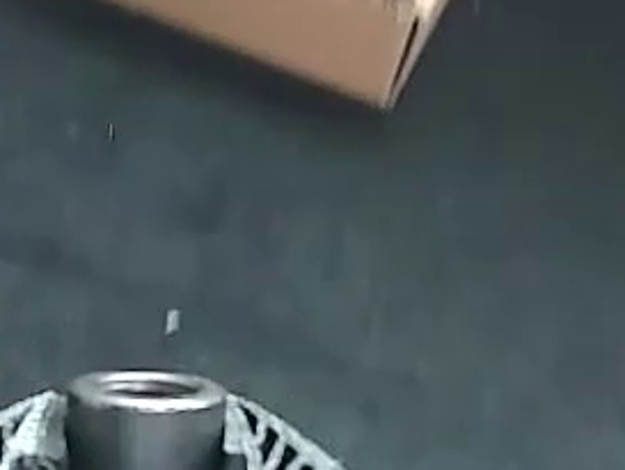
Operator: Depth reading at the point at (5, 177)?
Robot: 30.9 centimetres.
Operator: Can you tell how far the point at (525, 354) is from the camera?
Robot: 30.3 centimetres.
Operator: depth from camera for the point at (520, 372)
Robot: 29.8 centimetres.
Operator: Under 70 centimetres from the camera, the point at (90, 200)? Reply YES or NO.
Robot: YES.
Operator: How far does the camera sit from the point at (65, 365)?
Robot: 27.1 centimetres.
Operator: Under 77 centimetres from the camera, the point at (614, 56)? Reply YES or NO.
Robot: YES.
